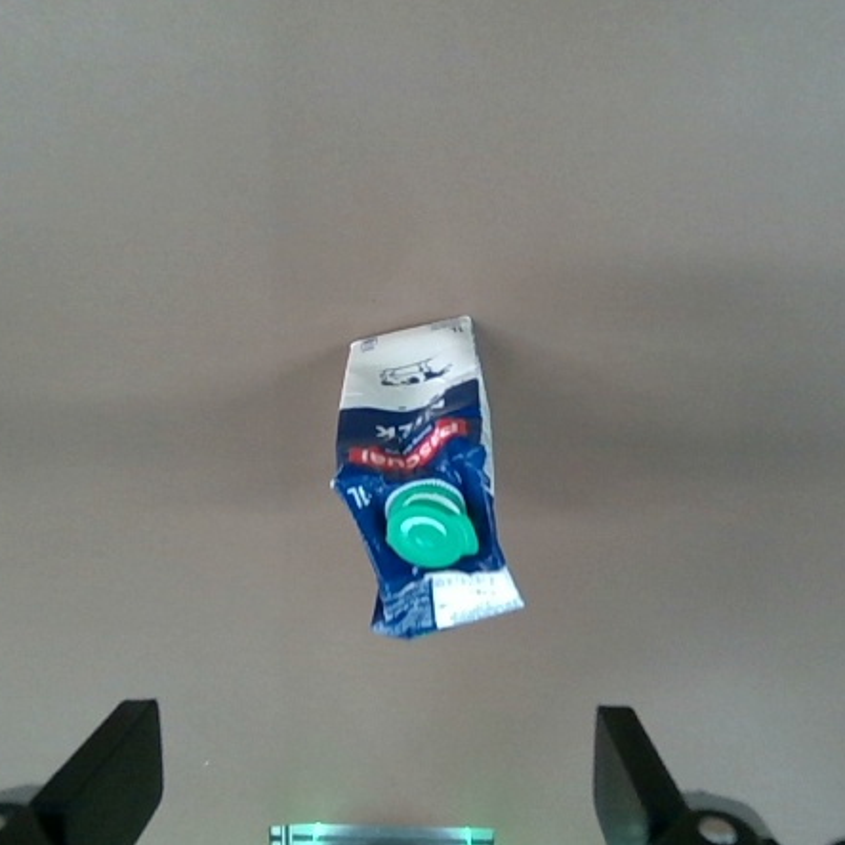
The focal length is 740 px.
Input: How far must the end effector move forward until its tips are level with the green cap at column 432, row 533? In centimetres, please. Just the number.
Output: 11.5
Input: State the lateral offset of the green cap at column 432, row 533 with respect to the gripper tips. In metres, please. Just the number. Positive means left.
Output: -0.011
